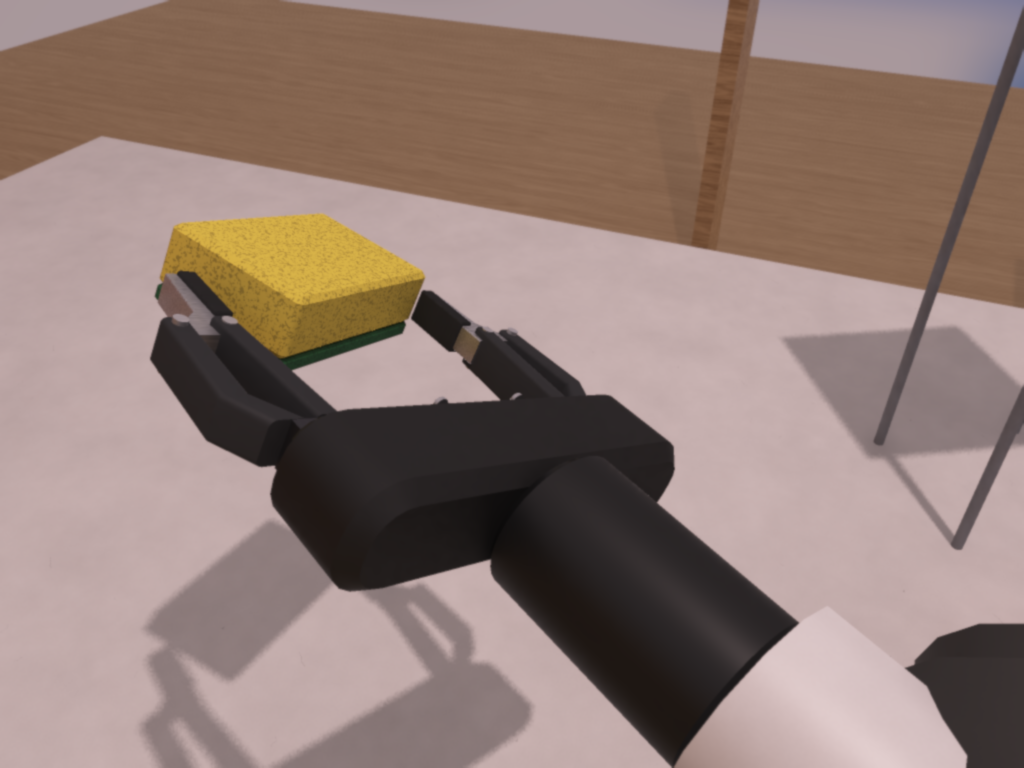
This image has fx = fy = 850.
[request] Is the sponge located at (299,282) less than 400 mm from the camera?
[reply] Yes.
[request] Which is nearer to us in this shot, the spot at pixel (627,346) or the spot at pixel (224,318)?
[reply] spot at pixel (224,318)
[request] How far from the sponge located at (299,282) is the spot at pixel (224,318) in mm? Digits only.
[reply] 38
[request] Camera-to-spot at pixel (1015,430) range in mm? Digits only.
[reply] 491
[request] Can you measure the spot at pixel (354,603) to the spot at pixel (1013,238) in mm? Digits only.
[reply] 2898
[request] Looking at this photo, is the spot at pixel (1013,238) farther from the camera than the spot at pixel (1016,413)?
[reply] Yes.
[request] What's the camera depth reading for the spot at pixel (354,603) in mm? Digits only.
[reply] 507
[request] How far away does the spot at pixel (446,611) sit from the point where this was shot in mm? Digits only.
[reply] 503
